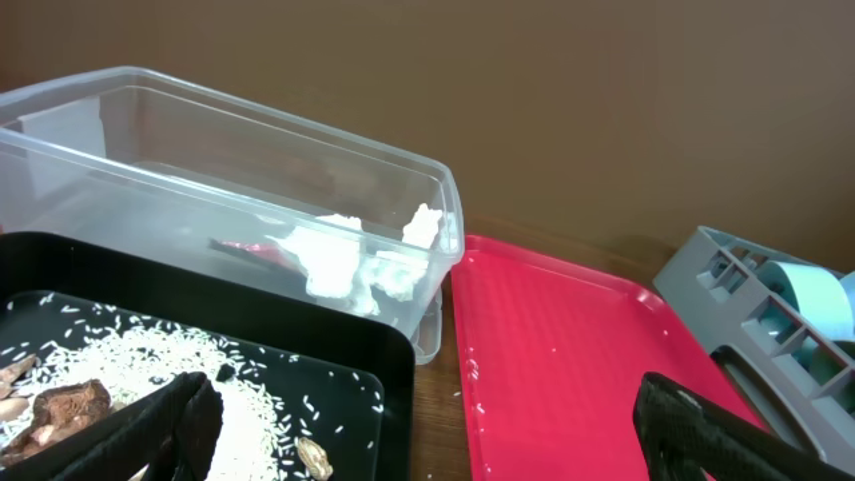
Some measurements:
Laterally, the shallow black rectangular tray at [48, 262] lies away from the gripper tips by 24.3 cm left.
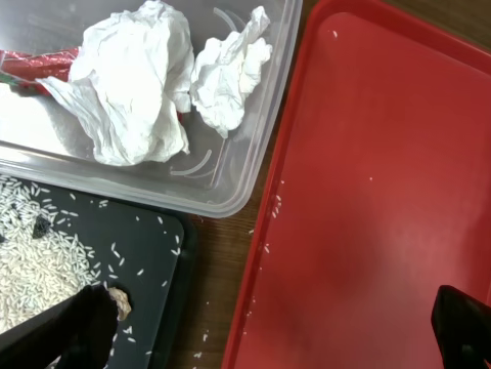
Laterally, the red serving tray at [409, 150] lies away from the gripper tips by 13.8 cm right.
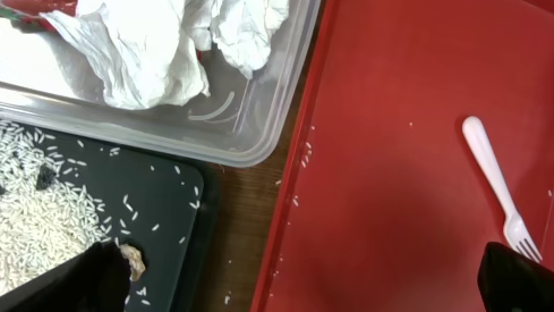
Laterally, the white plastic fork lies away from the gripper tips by 20.5 cm right.
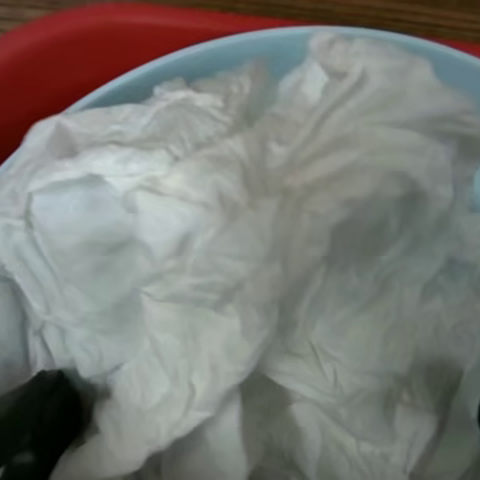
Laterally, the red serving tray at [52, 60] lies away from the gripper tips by 4.9 cm left.
